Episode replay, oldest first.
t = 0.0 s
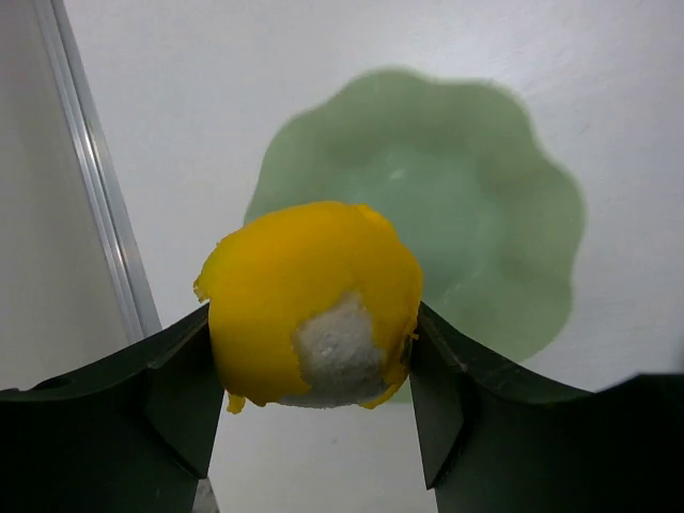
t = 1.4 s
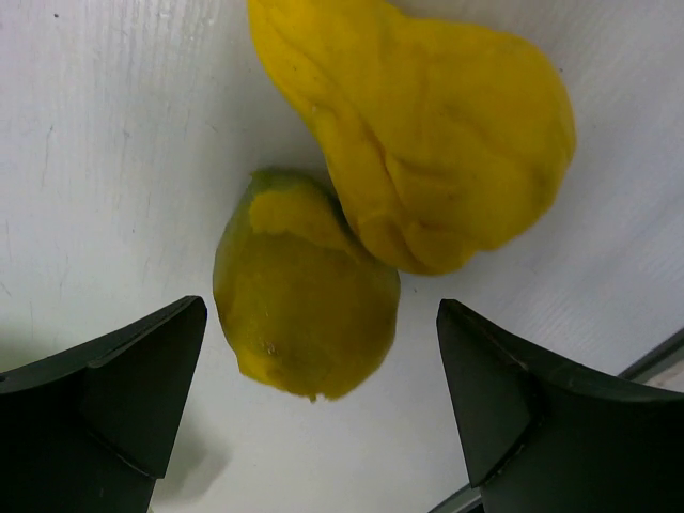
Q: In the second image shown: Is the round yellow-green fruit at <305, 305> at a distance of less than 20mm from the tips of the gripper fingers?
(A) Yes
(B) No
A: B
